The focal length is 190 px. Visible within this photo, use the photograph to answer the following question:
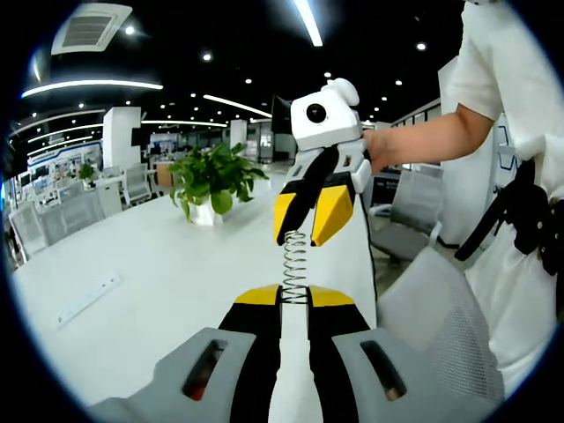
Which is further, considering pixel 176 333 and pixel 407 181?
pixel 407 181

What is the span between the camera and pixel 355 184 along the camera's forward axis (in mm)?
155

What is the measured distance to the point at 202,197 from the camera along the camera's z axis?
59.9 cm

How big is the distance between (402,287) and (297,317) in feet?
0.66

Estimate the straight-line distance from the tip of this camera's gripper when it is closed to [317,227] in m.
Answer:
0.05

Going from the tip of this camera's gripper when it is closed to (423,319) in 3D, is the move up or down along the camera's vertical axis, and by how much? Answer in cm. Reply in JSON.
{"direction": "down", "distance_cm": 11.7}

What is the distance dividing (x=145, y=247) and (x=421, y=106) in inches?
233.92

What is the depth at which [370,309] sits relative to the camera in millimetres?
305

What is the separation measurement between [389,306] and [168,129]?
7.02 meters

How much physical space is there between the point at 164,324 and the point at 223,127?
623.3cm

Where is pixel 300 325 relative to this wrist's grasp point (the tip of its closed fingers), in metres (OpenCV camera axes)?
(0.016, 0.152, 0.165)

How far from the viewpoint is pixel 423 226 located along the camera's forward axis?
4.317 feet

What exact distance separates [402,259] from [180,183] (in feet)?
4.20

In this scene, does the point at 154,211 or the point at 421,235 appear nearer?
the point at 154,211

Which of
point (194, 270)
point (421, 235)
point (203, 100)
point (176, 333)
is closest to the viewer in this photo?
point (176, 333)

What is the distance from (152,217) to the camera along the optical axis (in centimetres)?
68.7

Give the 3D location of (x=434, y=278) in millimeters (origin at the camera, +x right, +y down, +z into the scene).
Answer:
(230, 116, 213)

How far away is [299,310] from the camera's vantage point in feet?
1.03

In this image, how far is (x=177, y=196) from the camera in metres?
0.64

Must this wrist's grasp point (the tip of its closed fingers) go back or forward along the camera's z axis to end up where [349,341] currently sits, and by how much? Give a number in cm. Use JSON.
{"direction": "back", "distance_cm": 6.2}

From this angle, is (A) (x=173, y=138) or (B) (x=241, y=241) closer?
(B) (x=241, y=241)

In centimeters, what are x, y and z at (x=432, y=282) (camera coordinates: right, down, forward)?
(22.8, 12.2, 21.5)

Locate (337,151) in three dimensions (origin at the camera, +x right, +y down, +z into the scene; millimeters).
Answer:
(55, -63, 202)

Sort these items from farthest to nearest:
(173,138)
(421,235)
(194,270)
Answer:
1. (173,138)
2. (421,235)
3. (194,270)

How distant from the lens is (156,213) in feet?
2.38

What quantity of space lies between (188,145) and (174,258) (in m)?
6.36

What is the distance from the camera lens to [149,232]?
0.55 metres
